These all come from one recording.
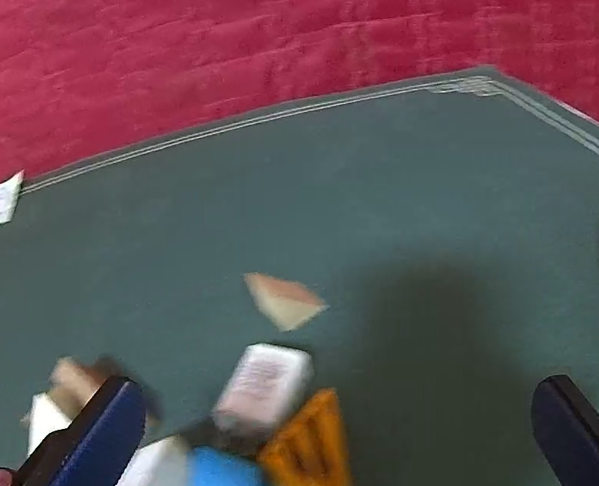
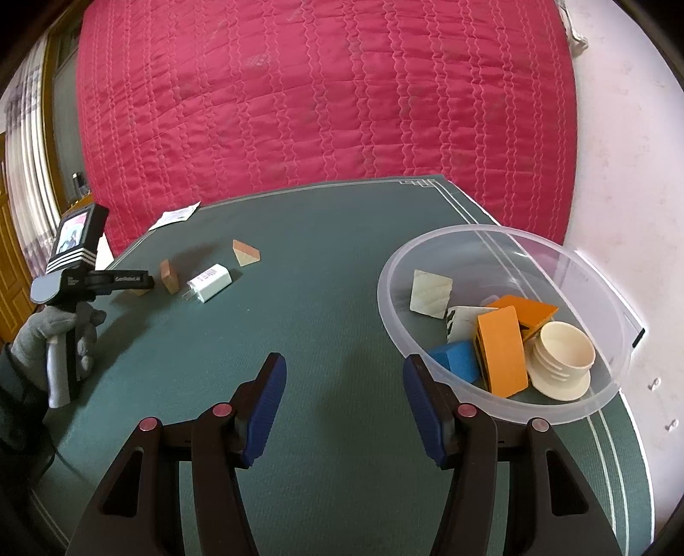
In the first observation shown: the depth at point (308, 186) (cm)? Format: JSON {"answer_cm": 38.9}
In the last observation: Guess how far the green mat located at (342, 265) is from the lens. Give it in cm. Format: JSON {"answer_cm": 29.0}
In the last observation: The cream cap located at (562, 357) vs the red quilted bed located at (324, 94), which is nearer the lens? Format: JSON {"answer": "cream cap"}
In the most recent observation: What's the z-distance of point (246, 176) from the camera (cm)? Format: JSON {"answer_cm": 62.1}
